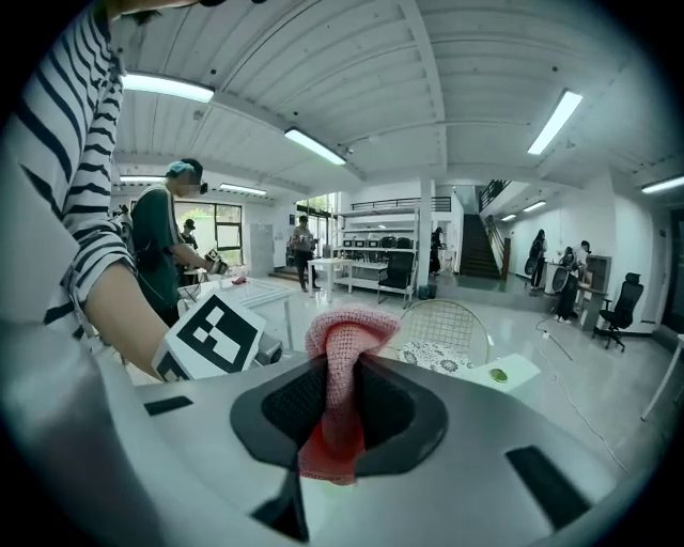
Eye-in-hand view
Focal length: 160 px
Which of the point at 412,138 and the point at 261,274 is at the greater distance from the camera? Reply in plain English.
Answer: The more distant is the point at 261,274.
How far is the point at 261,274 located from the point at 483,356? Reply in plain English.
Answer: Roughly 5.83 m.
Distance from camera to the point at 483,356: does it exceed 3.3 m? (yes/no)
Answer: No
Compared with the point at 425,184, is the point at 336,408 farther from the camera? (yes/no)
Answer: No
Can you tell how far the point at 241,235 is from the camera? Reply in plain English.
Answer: Around 4.82 m.
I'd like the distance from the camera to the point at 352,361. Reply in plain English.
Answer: Roughly 0.09 m.
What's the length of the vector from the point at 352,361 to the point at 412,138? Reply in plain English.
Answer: roughly 3.14 m
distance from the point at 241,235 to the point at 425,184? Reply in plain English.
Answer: Approximately 5.55 m.
